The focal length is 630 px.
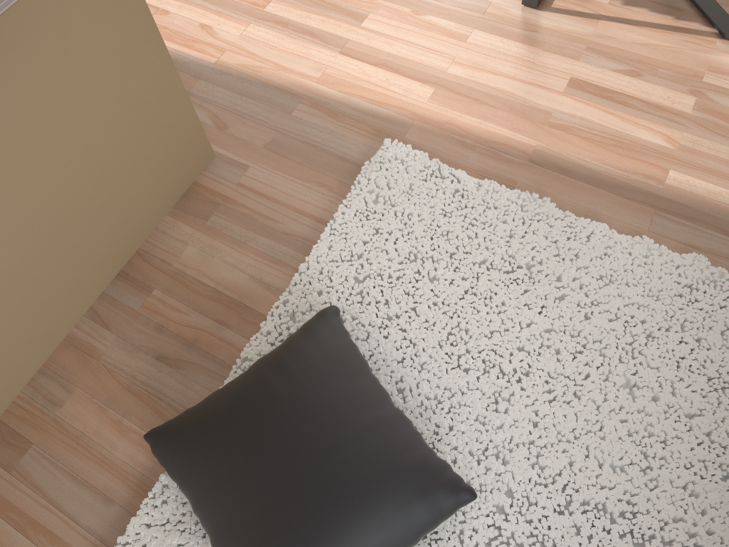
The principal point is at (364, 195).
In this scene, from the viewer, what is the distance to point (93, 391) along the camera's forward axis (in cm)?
175

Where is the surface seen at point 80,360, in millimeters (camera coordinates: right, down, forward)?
(-821, 473, 1808)

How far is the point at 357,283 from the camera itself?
1.87 m

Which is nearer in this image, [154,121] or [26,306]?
[26,306]

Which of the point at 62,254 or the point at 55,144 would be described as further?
the point at 62,254

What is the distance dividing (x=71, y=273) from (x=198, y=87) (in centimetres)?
89

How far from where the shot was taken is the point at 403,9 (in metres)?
2.53

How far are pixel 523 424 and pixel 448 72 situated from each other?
1274mm

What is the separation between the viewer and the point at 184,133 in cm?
198

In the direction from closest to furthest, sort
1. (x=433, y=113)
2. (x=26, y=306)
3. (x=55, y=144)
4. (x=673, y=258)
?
(x=55, y=144) < (x=26, y=306) < (x=673, y=258) < (x=433, y=113)

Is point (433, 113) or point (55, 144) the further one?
point (433, 113)

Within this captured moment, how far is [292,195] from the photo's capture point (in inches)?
81.4

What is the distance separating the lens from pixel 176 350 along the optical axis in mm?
1803

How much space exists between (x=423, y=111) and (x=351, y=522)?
136 centimetres

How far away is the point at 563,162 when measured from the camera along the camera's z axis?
81.1 inches

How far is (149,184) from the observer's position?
1.93 metres

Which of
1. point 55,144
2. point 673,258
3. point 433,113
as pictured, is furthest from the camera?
point 433,113

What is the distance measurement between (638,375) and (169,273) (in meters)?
1.37

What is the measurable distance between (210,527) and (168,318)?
2.06 feet

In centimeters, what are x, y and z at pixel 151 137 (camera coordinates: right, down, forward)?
(-63, -17, 185)

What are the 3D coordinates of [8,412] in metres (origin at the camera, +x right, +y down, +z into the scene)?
(-0.99, 0.60, 1.74)

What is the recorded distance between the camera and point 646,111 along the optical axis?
7.06 ft

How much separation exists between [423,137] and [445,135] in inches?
3.0
